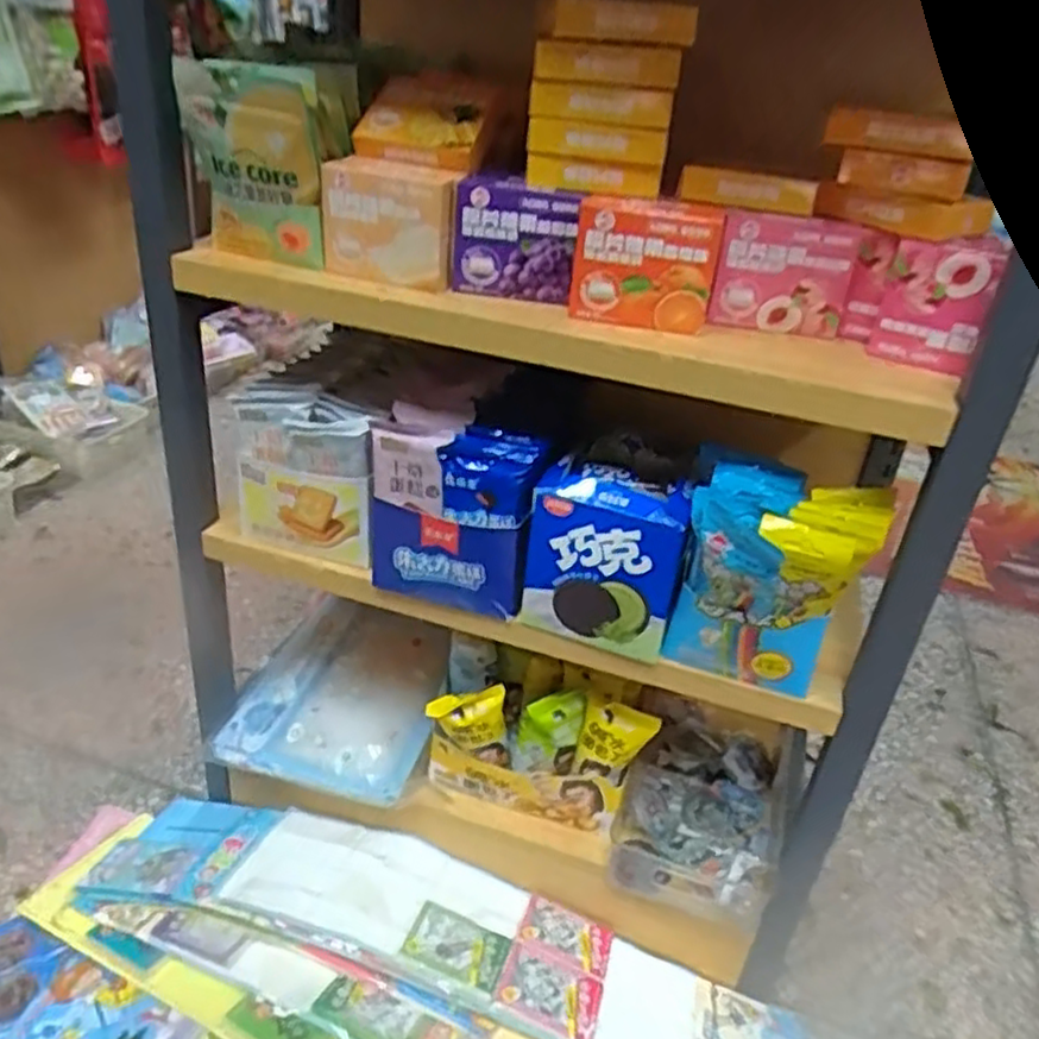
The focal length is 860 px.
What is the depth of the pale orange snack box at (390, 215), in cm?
62.6
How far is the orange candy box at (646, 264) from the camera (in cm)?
59.4
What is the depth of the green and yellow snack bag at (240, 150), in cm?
62.1
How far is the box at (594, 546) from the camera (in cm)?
68.2
